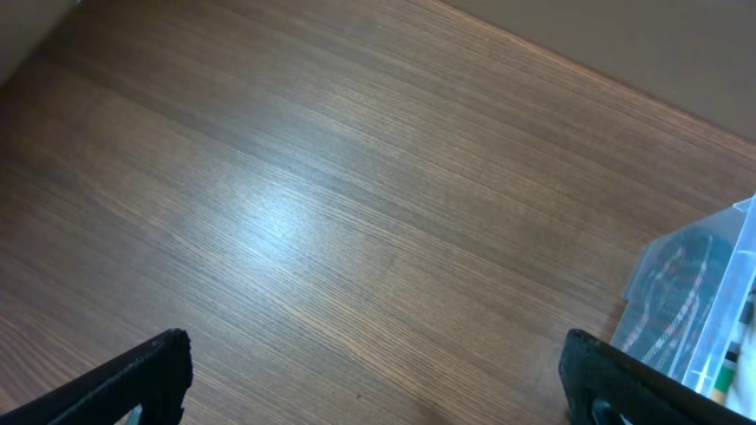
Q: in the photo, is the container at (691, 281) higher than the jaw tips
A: Yes
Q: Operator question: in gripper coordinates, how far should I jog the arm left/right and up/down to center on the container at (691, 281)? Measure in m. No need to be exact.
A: Right: 0.22 meters, down: 0.09 meters
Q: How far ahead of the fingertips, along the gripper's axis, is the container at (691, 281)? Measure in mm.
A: 150 millimeters
